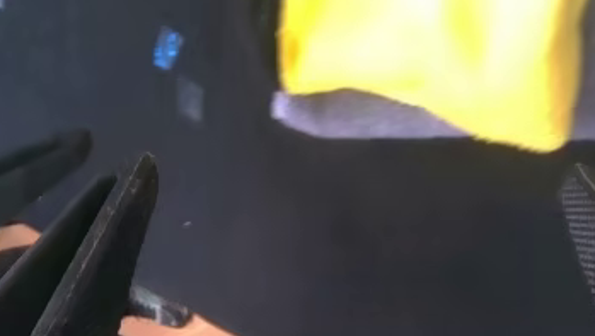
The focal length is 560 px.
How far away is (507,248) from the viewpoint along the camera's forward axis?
27.9 cm

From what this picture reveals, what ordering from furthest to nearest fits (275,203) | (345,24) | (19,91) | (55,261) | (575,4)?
1. (19,91)
2. (275,203)
3. (345,24)
4. (575,4)
5. (55,261)

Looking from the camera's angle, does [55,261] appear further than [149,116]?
No

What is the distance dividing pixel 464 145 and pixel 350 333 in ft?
0.493

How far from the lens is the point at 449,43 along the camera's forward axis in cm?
18.9

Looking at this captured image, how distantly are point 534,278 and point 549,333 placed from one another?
31mm

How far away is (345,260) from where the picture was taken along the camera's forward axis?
0.341 m

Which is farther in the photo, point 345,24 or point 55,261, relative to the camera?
point 345,24

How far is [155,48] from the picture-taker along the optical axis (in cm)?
38.7

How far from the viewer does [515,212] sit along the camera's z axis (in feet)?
0.889

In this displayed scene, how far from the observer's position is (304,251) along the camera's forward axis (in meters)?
0.359

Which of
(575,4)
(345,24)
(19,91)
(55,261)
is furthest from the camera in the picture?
(19,91)

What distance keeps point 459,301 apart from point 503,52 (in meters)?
0.168

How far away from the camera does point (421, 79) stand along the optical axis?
0.201 m

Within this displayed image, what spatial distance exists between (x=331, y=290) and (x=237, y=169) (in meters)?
0.101

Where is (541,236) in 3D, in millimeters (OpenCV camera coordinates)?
(120, 34, 267)

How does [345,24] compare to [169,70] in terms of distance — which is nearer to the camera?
[345,24]

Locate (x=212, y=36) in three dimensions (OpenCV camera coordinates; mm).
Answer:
(-53, -82, 356)

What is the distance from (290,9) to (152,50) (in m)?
0.185

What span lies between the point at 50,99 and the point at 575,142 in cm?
41.0

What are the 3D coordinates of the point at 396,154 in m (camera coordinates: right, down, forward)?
(0.054, -0.007, 0.302)

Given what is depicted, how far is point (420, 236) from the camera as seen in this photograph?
0.306 m

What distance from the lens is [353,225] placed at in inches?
13.02
